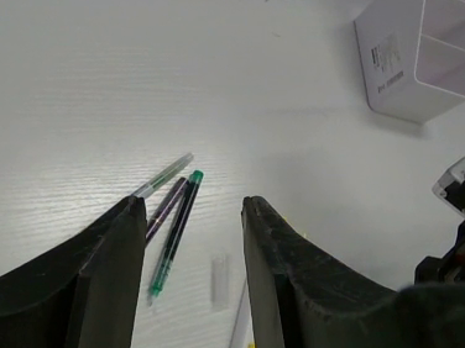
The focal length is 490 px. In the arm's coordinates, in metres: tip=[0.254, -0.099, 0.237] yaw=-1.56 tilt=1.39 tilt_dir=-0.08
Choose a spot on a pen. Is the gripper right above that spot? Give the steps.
Pen: pixel (173, 240)
Where the gripper would land: (63, 313)
Error right in the picture ≈ 0.079 m
Error up in the picture ≈ 0.061 m
Picture right, in the arm's axes = (cos(yaw), sin(yaw)) = (cos(-1.56), sin(-1.56)) = (0.011, -1.000)
Picture up, in the arm's axes = (-sin(yaw), cos(yaw)) = (1.000, 0.011)
Move = error right × picture right + error up × picture up = 0.079 × (0.011, -1.000) + 0.061 × (1.000, 0.011) = (0.062, -0.078) m
Goal = tip + move = (0.254, -0.099) + (0.062, -0.078) = (0.316, -0.177) m
Distance to move = √(0.062² + (-0.078)²) = 0.100 m
Lined up (within 0.02 m)? 0.100 ≥ 0.02, so no
